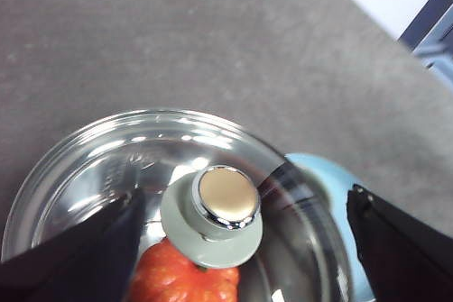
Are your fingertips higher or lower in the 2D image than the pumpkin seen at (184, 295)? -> higher
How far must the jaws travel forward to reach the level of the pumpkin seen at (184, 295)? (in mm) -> 105 millimetres
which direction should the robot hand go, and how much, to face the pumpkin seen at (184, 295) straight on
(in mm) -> left by 43 millimetres / down by 141 millimetres
